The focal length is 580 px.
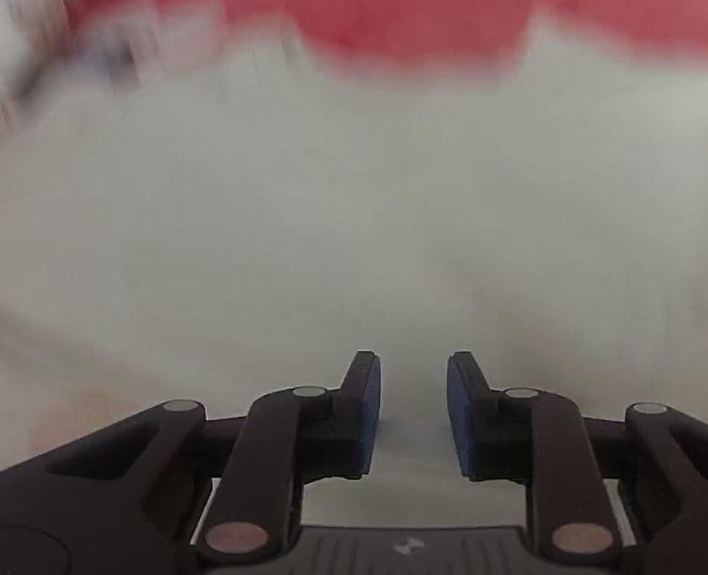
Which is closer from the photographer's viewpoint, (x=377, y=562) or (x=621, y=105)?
(x=377, y=562)

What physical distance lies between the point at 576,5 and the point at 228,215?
0.251m

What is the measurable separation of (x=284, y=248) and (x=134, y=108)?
0.651 ft

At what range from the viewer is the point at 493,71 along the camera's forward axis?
264 mm

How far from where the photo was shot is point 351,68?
0.322 meters

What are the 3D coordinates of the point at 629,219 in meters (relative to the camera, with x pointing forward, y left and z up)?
(0.185, -0.094, 0.022)

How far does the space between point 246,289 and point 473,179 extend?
0.095m

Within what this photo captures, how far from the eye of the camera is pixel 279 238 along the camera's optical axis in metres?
0.227

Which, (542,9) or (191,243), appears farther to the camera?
(542,9)

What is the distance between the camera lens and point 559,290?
177 mm

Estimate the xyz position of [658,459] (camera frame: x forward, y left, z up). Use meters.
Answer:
(0.070, -0.040, -0.024)

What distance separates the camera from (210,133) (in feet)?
0.974

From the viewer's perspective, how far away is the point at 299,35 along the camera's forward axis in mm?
377

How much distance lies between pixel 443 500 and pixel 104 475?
90mm

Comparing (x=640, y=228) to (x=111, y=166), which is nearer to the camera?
(x=640, y=228)

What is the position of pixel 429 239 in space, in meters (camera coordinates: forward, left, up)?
(0.206, -0.027, 0.017)

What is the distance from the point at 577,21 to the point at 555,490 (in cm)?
31.8

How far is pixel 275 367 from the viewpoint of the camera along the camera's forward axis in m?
0.188

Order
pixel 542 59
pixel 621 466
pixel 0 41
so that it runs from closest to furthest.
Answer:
pixel 621 466 → pixel 542 59 → pixel 0 41

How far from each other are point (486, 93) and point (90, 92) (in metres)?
0.292

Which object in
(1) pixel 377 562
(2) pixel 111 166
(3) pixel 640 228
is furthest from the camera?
(2) pixel 111 166

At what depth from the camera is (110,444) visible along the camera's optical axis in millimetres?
80

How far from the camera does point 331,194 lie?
0.236 meters
